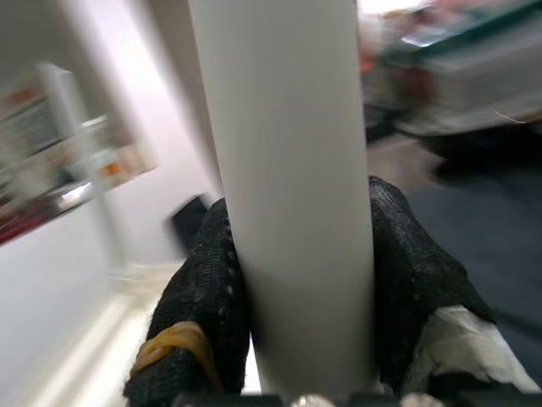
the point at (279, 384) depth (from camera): 70 millimeters
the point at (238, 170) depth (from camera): 60 millimeters
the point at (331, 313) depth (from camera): 64 millimeters
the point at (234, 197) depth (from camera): 63 millimeters
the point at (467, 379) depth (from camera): 62 millimeters
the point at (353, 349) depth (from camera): 68 millimeters
